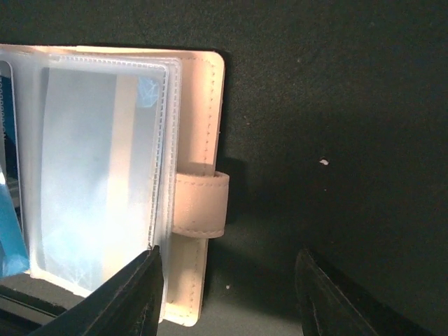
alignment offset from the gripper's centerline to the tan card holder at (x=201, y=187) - Left 0.010 metres, up 0.025 metres.
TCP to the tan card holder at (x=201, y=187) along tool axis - 0.010 metres.
